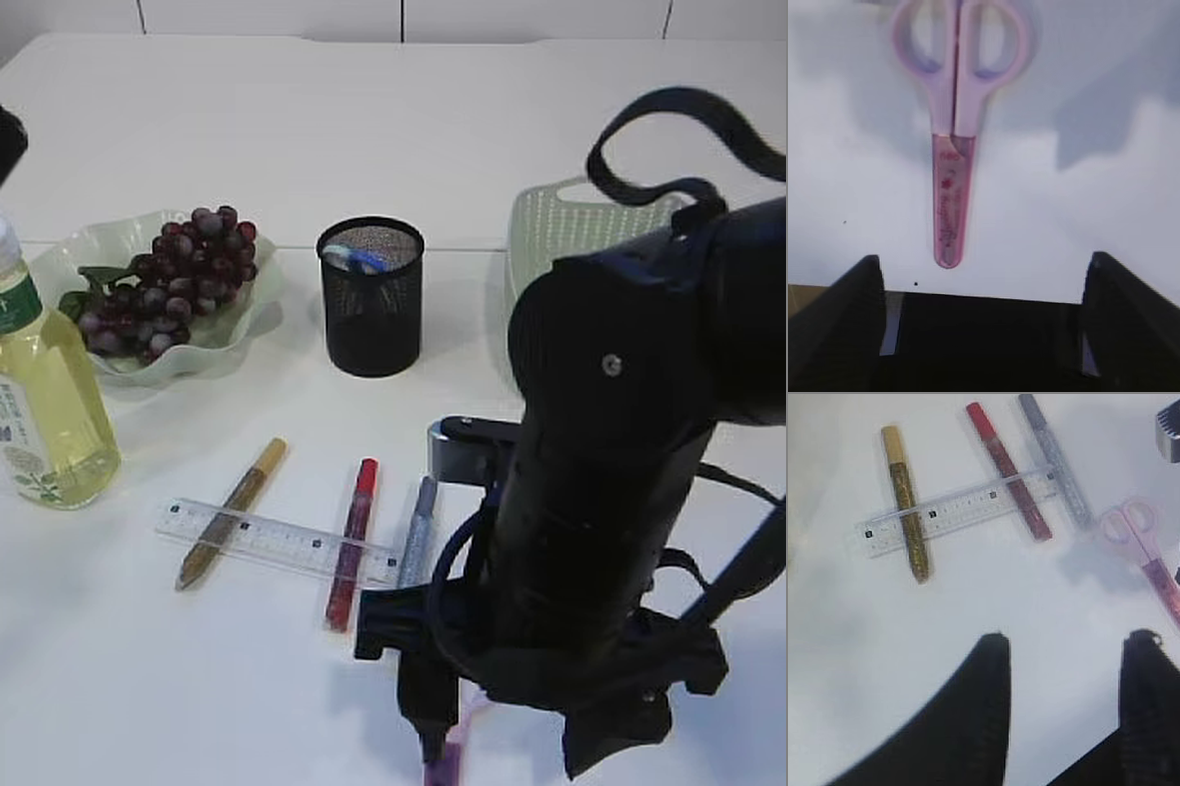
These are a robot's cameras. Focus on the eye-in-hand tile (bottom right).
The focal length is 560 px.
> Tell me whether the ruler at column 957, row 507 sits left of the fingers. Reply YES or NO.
YES
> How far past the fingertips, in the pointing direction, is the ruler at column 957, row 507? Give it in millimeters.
about 330 mm
